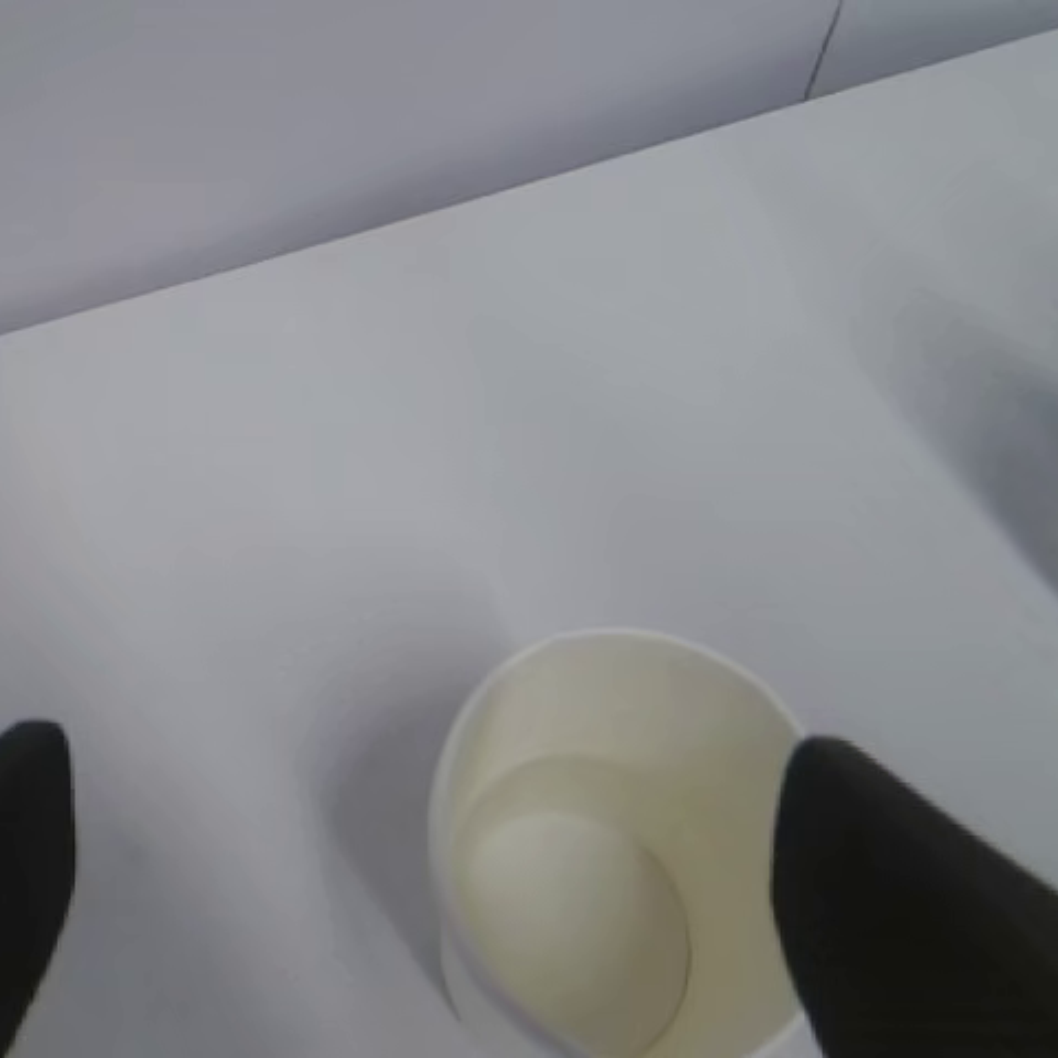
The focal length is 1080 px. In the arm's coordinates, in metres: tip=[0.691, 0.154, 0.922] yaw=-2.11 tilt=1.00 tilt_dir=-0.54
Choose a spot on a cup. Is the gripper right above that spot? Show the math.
Cup: pixel (620, 884)
Spot straight below the gripper: (423, 1037)
Gap right in the image ≈ 0.047 m
Gap up in the image ≈ 0.034 m
Image right, in the arm's axes = (cos(yaw), sin(yaw)) = (cos(-2.11), sin(-2.11)) = (-0.513, -0.858)
Image up, in the arm's axes = (-sin(yaw), cos(yaw)) = (0.858, -0.513)
Move = gap right × image right + gap up × image up = 0.047 × (-0.513, -0.858) + 0.034 × (0.858, -0.513) = (0.005, -0.058) m
Goal = tip + move = (0.691, 0.154) + (0.005, -0.058) = (0.696, 0.096) m
Distance to move = √(0.005² + (-0.058)²) = 0.058 m
Lined up (within 0.02 m)? 0.058 ≥ 0.02, so no
